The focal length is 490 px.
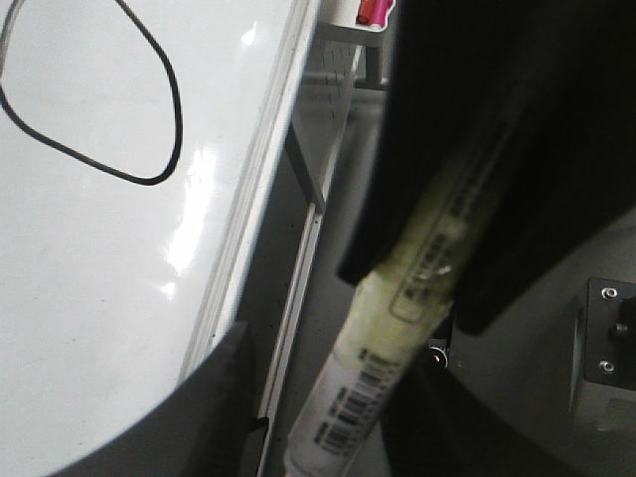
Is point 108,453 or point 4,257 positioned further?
point 4,257

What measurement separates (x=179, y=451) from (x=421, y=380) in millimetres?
43

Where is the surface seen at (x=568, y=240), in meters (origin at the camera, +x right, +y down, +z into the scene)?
(0.031, 0.003, 0.062)

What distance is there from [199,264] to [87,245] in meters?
0.053

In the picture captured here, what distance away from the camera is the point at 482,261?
6.9cm

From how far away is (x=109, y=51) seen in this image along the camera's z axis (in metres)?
0.253

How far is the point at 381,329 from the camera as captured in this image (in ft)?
0.269

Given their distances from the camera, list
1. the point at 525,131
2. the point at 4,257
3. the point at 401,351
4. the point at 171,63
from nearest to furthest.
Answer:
the point at 525,131
the point at 401,351
the point at 4,257
the point at 171,63

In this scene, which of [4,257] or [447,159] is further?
[4,257]

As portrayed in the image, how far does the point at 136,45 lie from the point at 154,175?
70 millimetres

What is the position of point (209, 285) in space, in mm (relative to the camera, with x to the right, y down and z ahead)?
(-57, 35, 256)

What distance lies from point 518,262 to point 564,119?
1.9 centimetres

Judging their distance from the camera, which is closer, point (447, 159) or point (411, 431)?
point (447, 159)

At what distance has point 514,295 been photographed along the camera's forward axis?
2.72 inches

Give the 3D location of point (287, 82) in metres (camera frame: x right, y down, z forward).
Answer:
(-0.019, -0.084, 0.304)

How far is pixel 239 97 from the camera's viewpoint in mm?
288

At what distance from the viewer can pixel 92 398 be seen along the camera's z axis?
22.0 cm

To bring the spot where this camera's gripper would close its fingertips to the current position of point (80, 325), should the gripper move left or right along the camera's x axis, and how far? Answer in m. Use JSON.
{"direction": "left", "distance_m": 0.107}

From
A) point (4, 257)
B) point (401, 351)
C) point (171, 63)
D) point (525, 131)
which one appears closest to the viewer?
point (525, 131)

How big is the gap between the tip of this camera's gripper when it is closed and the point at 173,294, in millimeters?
149

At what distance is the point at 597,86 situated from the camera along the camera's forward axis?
51mm

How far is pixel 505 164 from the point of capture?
0.062m

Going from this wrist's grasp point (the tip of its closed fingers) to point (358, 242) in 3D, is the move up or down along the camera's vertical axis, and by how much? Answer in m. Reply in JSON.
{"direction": "up", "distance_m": 0.029}

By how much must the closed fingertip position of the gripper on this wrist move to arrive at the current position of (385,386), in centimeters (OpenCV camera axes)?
(1.2, -0.3, -2.9)

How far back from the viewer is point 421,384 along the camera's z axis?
0.086 metres
